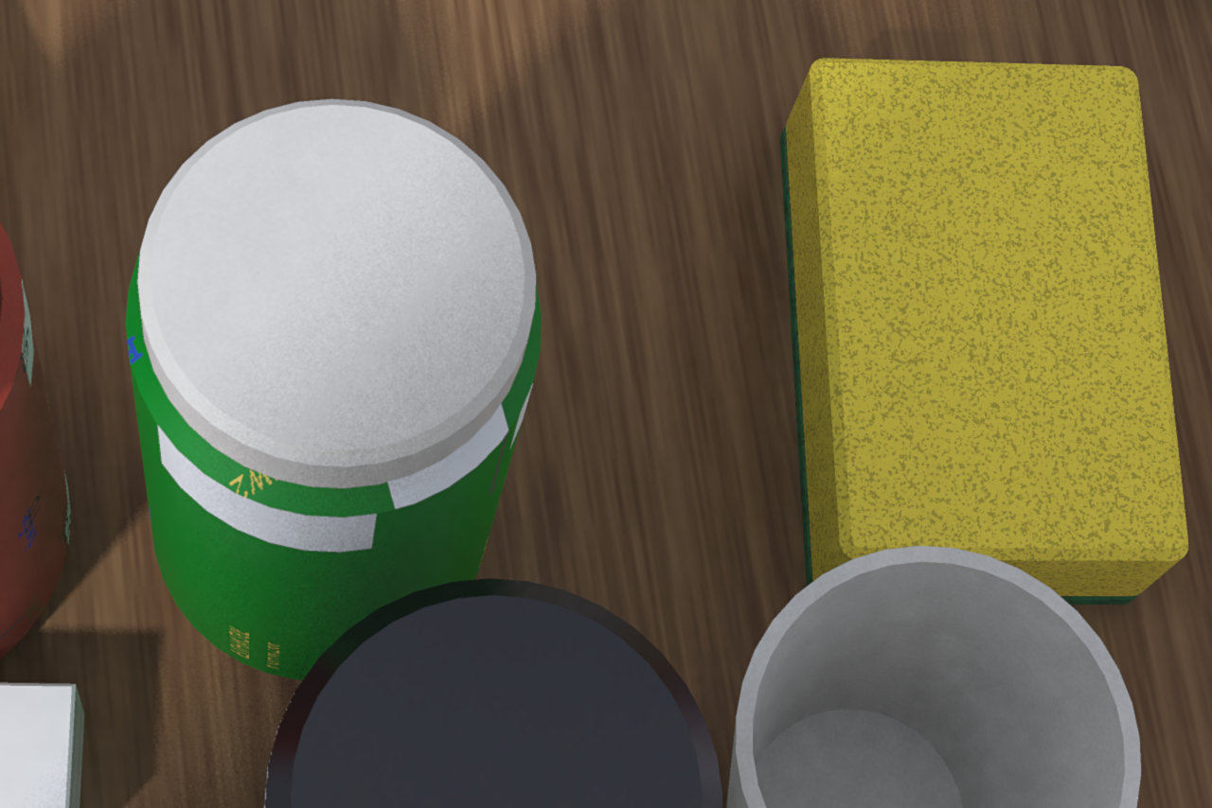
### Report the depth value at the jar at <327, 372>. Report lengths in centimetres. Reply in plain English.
Around 41.1 cm.

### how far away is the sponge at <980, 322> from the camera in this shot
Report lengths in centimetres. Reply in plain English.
Around 54.0 cm.

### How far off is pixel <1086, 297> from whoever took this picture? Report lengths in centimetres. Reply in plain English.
Maybe 54.5 cm.

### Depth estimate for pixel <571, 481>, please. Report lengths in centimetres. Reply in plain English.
The camera is 55.7 cm from pixel <571, 481>.

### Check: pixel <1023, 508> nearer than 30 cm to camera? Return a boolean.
false

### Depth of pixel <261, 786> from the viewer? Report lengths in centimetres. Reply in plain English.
I'd say 52.7 cm.

